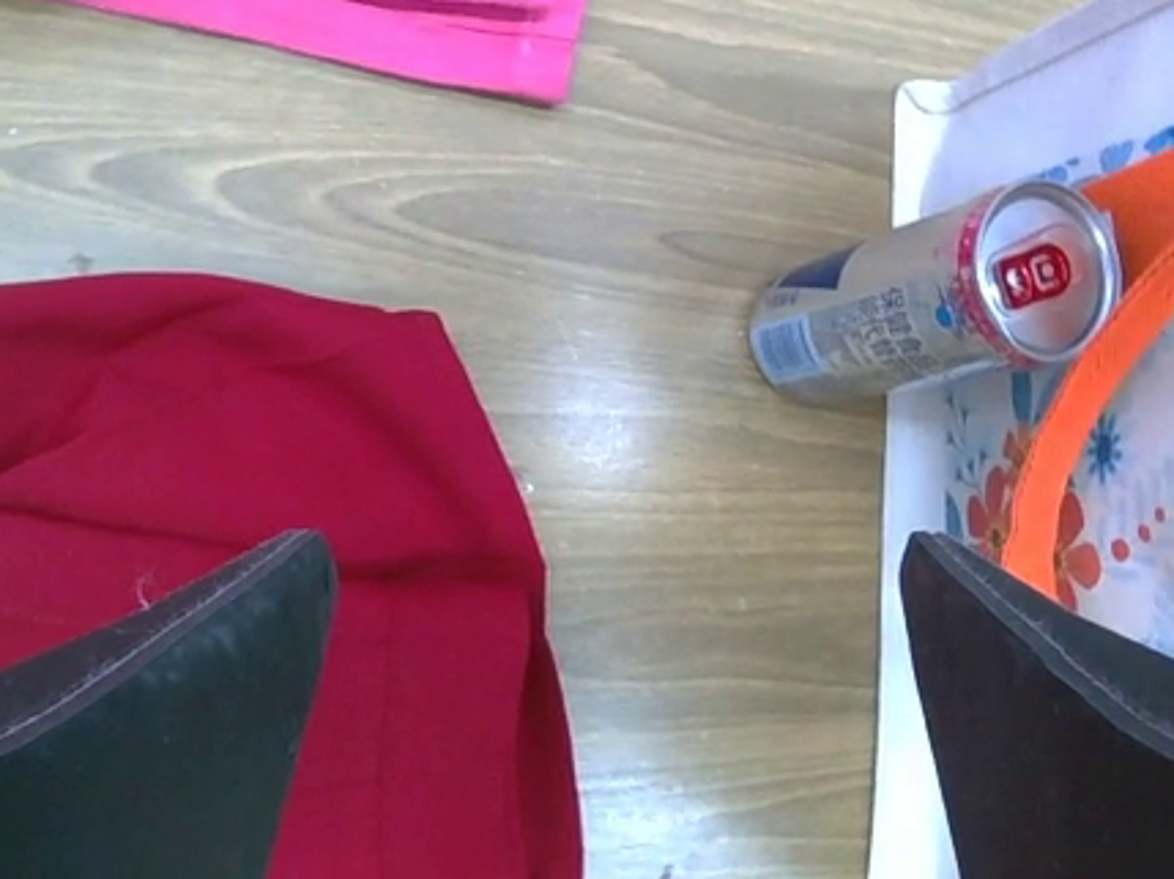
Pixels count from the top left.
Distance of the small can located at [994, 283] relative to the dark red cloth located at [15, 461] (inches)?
10.7
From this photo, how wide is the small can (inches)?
1.9
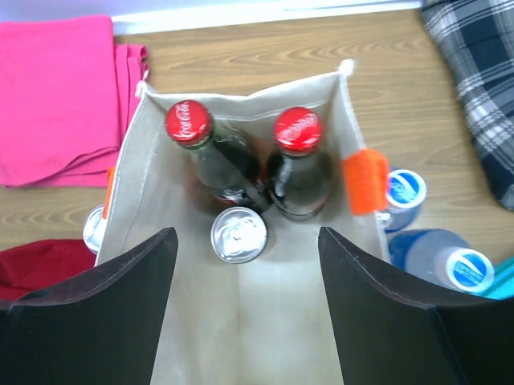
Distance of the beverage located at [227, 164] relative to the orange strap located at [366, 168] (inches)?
4.2
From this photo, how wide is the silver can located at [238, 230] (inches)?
2.2
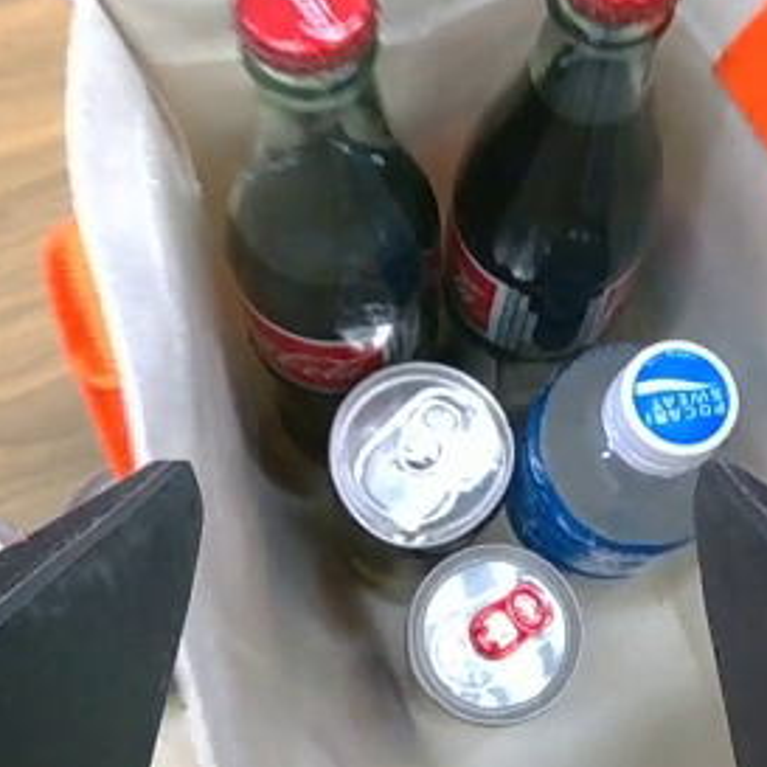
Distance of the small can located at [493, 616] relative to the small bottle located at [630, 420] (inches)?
3.4
